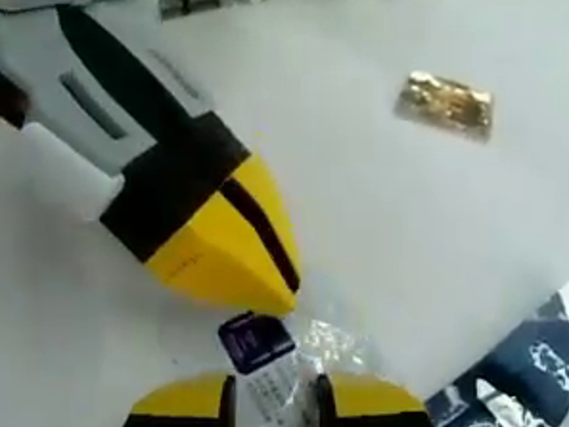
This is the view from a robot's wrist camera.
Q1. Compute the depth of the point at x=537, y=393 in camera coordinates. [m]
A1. approximately 0.112 m

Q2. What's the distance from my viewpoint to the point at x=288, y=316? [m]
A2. approximately 0.145 m

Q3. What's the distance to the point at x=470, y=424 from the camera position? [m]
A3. approximately 0.109 m

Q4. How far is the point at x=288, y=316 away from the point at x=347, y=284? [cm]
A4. approximately 2.7 cm

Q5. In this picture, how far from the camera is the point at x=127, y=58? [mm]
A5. approximately 127 mm

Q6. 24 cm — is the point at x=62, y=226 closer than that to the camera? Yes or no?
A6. yes

